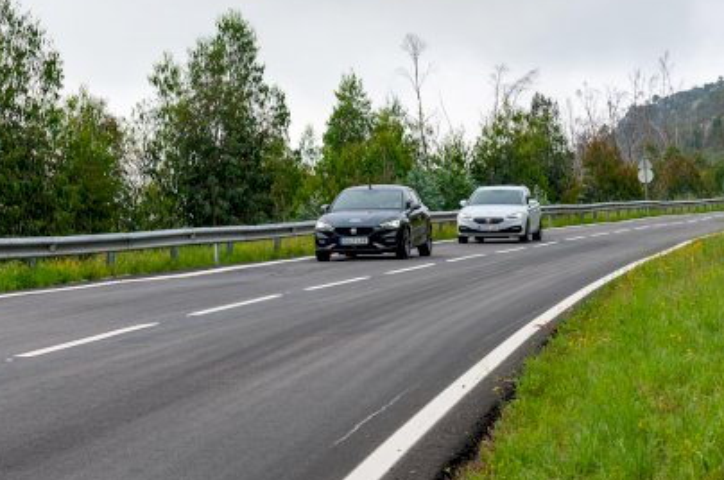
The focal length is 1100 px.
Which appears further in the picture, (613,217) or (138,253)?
(613,217)

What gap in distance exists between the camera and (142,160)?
7928 centimetres

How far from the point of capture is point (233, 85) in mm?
68514

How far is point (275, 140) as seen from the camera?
226ft

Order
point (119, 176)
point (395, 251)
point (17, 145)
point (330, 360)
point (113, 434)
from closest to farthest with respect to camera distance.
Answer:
point (113, 434), point (330, 360), point (395, 251), point (17, 145), point (119, 176)

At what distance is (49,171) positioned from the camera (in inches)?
2408

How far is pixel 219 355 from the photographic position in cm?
915

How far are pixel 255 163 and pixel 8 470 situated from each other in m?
61.7

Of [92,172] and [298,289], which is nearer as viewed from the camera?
[298,289]

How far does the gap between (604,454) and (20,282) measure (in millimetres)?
12705

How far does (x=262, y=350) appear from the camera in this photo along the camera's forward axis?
9.49 meters

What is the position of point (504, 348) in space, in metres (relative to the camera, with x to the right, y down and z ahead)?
(1.24, 0.95, 9.71)

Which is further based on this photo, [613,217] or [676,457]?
[613,217]

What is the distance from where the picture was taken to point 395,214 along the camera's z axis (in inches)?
885

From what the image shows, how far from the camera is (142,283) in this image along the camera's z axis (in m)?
16.7

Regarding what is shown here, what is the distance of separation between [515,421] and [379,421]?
83 cm

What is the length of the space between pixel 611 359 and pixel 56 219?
55.2 m

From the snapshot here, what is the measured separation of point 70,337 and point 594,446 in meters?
5.90

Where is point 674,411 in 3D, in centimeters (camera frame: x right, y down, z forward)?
(177, 97, 634)

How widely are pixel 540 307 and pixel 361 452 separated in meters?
7.14

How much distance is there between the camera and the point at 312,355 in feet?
30.4

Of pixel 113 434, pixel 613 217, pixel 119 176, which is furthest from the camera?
pixel 119 176

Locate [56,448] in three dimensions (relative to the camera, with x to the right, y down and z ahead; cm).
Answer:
(-166, 113, 590)
